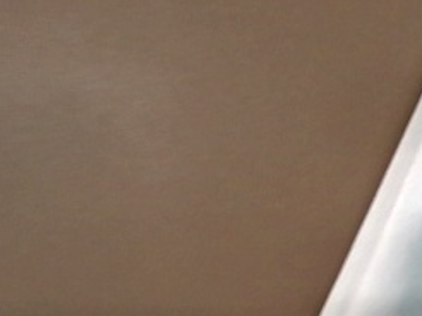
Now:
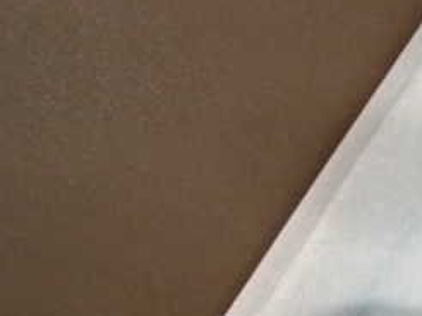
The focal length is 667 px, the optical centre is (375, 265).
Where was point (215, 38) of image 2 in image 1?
[329, 50]
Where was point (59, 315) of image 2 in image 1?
[253, 249]
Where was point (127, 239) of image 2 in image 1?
[290, 191]
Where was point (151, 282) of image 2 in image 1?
[309, 217]
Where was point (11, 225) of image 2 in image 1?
[215, 195]
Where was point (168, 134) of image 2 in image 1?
[308, 118]
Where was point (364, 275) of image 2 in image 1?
out of view
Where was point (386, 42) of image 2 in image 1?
out of view
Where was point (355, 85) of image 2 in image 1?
out of view
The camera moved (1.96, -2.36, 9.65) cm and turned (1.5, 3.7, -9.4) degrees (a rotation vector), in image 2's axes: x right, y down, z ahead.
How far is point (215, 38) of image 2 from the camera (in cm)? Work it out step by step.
Same point in image 1: (329, 50)
Lens distortion: small
Without the rotation = (329, 50) rotated by (-1.5, -3.7, 9.4) degrees = (321, 60)
Shift in x = 321 - 215 = 106 px
Pixels from centre = 321 - 375 = -54 px
Depth = (focal length * move right - pixels from centre * move ahead) / shift = (667 * 1.96 - (-54) * 9.65) / 106 = (1307.32 - (-521.1)) / 106 = 1828.42 / 106 = 17.2 cm
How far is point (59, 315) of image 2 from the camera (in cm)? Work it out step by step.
Same point in image 1: (253, 249)
Lens distortion: small
Without the rotation = (253, 249) rotated by (-1.5, -3.7, 9.4) degrees = (211, 243)
Shift in x = 211 - 59 = 152 px
Pixels from centre = 211 - 375 = -164 px
Depth = (focal length * move right - pixels from centre * move ahead) / shift = (667 * 1.96 - (-164) * 9.65) / 152 = (1307.32 - (-1582.6)) / 152 = 2889.92 / 152 = 19.0 cm
